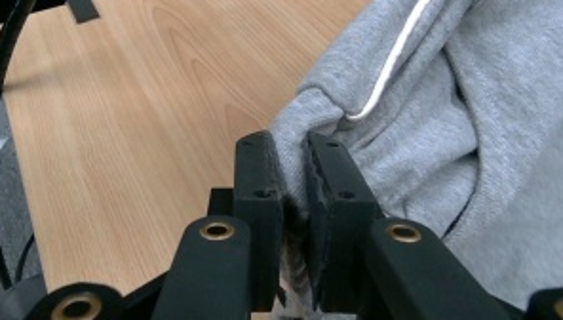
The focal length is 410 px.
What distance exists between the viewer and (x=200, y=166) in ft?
0.84

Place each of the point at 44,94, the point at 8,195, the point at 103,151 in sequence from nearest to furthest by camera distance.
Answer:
the point at 103,151, the point at 44,94, the point at 8,195

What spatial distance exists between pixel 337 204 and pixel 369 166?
2.70 inches

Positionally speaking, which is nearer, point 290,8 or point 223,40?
point 223,40

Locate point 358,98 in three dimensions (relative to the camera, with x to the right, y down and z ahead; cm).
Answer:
(2.3, -1.9, 12.7)

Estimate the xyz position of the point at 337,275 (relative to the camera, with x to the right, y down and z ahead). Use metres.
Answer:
(0.011, 0.022, 0.081)

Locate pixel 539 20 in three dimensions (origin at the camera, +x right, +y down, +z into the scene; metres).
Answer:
(0.111, -0.060, 0.185)

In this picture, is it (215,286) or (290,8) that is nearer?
(215,286)

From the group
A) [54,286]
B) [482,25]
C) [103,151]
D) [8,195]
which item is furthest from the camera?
[8,195]

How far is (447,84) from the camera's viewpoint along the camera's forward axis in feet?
0.57

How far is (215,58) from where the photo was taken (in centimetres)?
32.6

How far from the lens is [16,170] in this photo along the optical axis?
0.92 m

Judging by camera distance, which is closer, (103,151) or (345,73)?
(345,73)

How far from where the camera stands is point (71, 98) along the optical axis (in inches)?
11.36

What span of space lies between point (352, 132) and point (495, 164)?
0.06 meters

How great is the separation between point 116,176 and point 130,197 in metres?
0.02

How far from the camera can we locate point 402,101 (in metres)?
0.15

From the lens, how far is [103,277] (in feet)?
0.68

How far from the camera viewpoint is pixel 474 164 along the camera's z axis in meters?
0.17

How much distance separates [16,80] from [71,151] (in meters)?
0.09

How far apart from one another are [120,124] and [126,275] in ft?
0.36

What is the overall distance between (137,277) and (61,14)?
27.1 centimetres

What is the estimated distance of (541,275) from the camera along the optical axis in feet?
0.70
